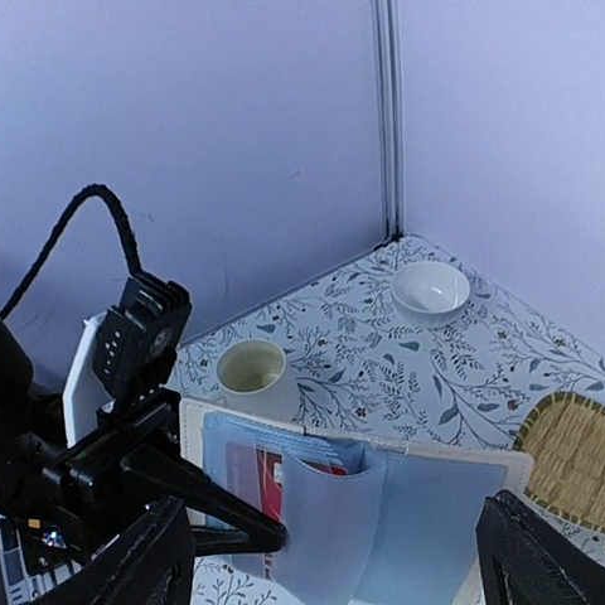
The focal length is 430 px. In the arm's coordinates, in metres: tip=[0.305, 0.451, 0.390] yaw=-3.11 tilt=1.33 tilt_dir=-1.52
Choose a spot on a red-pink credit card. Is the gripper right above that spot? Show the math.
Red-pink credit card: pixel (267, 484)
Where the gripper would land: below the picture
Error right in the picture ≈ -0.035 m
Error up in the picture ≈ 0.044 m
Picture right, in the arm's axes = (cos(yaw), sin(yaw)) = (cos(-3.11), sin(-3.11)) = (-1.000, -0.032)
Picture up, in the arm's axes = (-sin(yaw), cos(yaw)) = (0.032, -1.000)
Move = error right · picture right + error up · picture up = -0.035 · (-1.000, -0.032) + 0.044 · (0.032, -1.000) = (0.036, -0.043) m
Goal = tip + move = (0.305, 0.451) + (0.036, -0.043) = (0.341, 0.408) m
Length of the move = √(0.036² + (-0.043)²) = 0.056 m
Lined up (within 0.02 m)? 0.056 ≥ 0.02, so no
